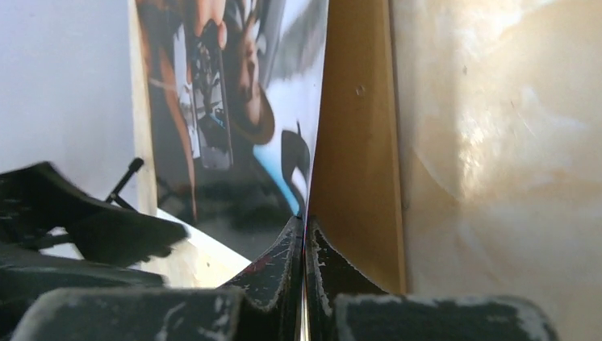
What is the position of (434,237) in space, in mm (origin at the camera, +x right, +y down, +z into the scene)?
(44, 22, 113)

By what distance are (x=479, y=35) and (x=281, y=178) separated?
0.119m

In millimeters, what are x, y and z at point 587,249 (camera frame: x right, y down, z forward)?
(66, 18, 77)

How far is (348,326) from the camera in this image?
31 mm

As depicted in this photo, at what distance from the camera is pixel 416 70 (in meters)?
0.112

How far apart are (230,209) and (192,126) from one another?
0.323ft

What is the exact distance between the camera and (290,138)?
0.177 meters

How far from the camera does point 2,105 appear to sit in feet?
1.716

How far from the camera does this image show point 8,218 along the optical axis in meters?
0.224

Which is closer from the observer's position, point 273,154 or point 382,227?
point 382,227

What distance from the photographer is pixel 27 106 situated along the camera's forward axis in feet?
1.765

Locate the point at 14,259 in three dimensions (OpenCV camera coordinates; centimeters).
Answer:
(-13.8, 4.3, 17.2)

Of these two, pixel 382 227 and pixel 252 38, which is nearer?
pixel 382 227

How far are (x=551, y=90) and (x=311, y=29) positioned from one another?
0.326ft

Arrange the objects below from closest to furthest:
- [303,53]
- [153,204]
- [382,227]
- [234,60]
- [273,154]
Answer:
[382,227]
[303,53]
[273,154]
[234,60]
[153,204]

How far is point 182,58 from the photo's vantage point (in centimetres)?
31.7

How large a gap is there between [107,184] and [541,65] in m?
0.683

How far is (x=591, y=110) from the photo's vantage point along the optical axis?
0.075 meters

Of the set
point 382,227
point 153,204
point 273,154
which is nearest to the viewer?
point 382,227

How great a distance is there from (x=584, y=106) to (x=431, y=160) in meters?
0.043

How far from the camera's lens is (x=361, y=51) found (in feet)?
0.432

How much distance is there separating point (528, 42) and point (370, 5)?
0.058m
